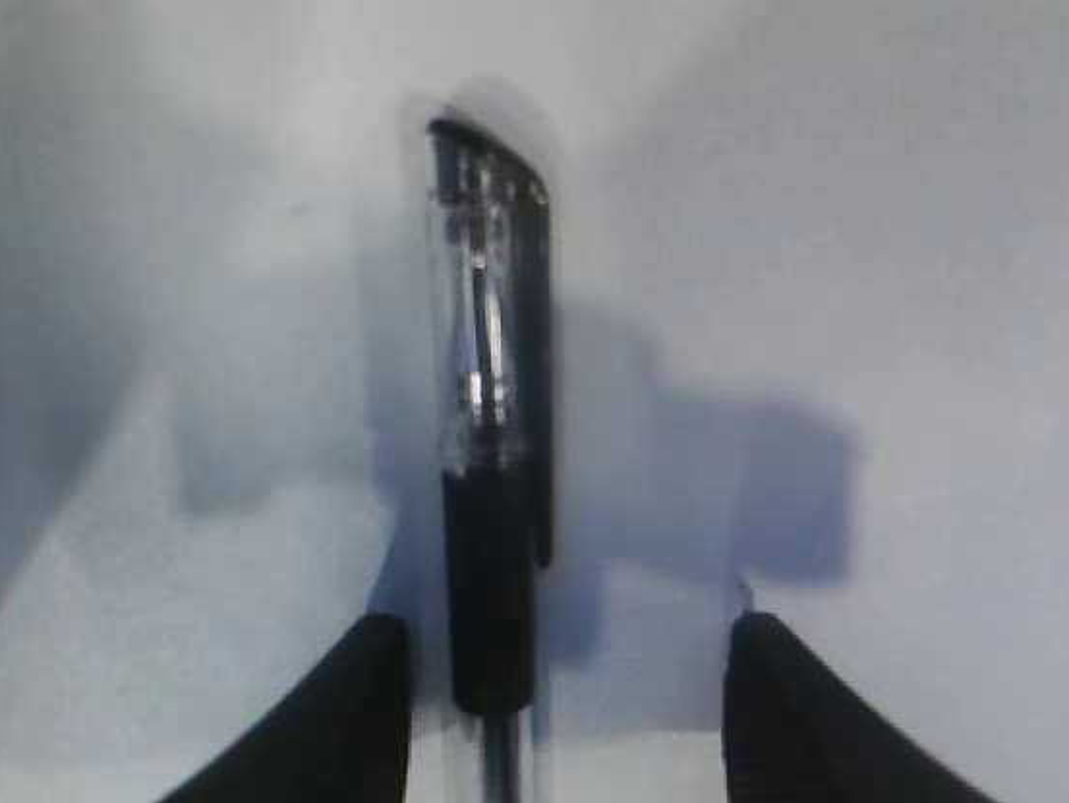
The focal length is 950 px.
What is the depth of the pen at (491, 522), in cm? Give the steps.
Actual span: about 1.2 cm
Edge pixels: (445, 524), (551, 520)
Span in pixels = sqrt((551 - 445)^2 + (524 - 520)^2) = 106 px
Distance = focal length * actual span / span in pixels = 950 * 1.2 / 106 = 10.8 cm
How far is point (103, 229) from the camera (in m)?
0.100
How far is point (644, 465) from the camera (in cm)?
11.2
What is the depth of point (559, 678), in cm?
11.9
